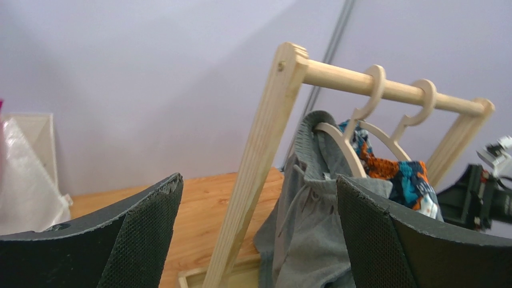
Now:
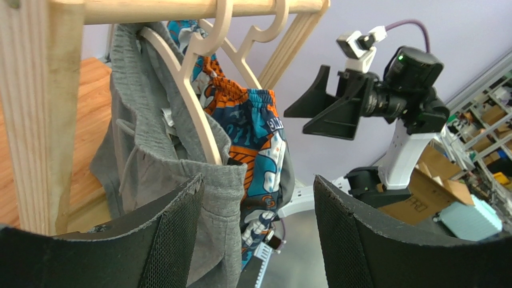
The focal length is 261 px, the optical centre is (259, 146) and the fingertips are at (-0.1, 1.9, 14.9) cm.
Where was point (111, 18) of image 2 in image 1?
[314, 79]
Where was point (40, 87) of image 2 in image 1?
[277, 106]
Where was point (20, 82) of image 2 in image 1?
[268, 107]
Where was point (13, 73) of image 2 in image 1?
[266, 104]
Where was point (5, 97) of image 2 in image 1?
[256, 120]
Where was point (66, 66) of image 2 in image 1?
[291, 95]
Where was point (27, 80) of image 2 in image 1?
[272, 105]
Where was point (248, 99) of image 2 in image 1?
[398, 170]
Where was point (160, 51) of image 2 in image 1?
[328, 131]
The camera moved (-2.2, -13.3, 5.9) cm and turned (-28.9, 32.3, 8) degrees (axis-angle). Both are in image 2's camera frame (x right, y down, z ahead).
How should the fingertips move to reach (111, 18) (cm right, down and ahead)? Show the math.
Same point in image 1: (314, 79)
Lens distortion: small
Corrected for the turn = (314, 79) rotated by (28.9, -32.3, -8) degrees = (124, -113)
Parallax in y = -113 − 18 = -131 px
Pixels from centre = -113 − 146 = -259 px
Depth = (focal length × move down − pixels from centre × move ahead) ÷ parallax = (261 × (-13.3) − (-259) × 5.9) ÷ (-131) = (-3471.3 − (-1528.1)) ÷ (-131) = -1943.2 ÷ (-131) = 14.8 cm
Right of the camera ≈ -8.5 cm
Down from the camera ≈ -7.4 cm
From the fingertips = (right, down, depth) − fingertips = (-8.5, -7.4, 14.8) − (-0.1, 1.9, 14.9) = (-8.4, -9.3, -0.1) cm
If I closed now, would that point be between the fingertips? no
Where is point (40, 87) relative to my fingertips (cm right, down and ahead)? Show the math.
Same point in image 1: (277, 106)
Lens distortion: small
Corrected for the turn = (277, 106) rotated by (28.9, -32.3, -8) degrees = (75, -71)
Parallax in y = -71 − 87 = -158 px
Pixels from centre = -71 − 146 = -217 px
Depth = (focal length × move down − pixels from centre × move ahead) ÷ parallax = (261 × (-13.3) − (-217) × 5.9) ÷ (-158) = (-3471.3 − (-1280.3)) ÷ (-158) = -2191 ÷ (-158) = 13.9 cm
Right of the camera ≈ -11.9 cm
Down from the camera ≈ -3.2 cm
From the fingertips = (right, down, depth) − fingertips = (-11.9, -3.2, 13.9) − (-0.1, 1.9, 14.9) = (-11.8, -5.1, -1.0) cm
If I closed now, would that point be between the fingertips? no
